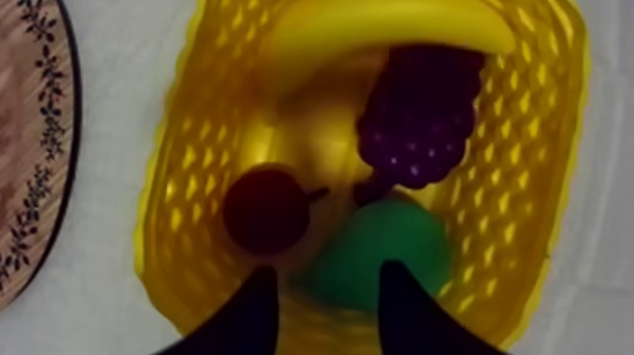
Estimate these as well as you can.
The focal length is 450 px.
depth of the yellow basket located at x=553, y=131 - 19.9 cm
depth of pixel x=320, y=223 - 26.8 cm
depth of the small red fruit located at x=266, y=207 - 25.0 cm
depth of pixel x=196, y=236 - 21.1 cm
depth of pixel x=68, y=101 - 26.2 cm
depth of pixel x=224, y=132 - 22.9 cm
